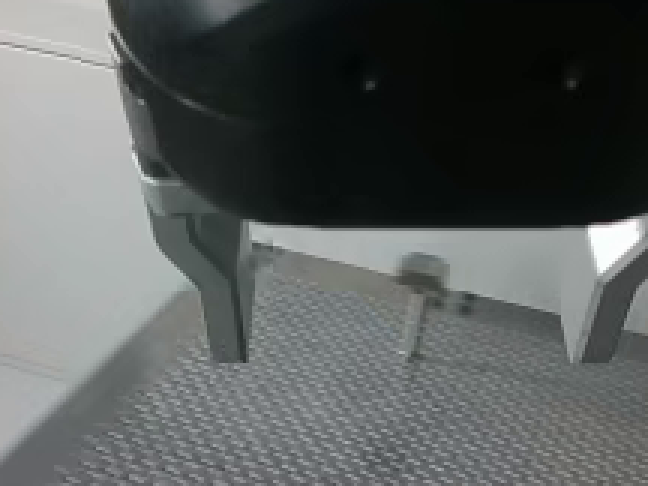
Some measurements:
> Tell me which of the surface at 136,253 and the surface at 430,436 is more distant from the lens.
The surface at 136,253
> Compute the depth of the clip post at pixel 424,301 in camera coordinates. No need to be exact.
33 inches
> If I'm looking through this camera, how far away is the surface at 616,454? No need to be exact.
30 inches
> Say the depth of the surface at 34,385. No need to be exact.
75 inches
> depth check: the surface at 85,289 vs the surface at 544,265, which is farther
The surface at 85,289
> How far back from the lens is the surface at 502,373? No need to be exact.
34 inches
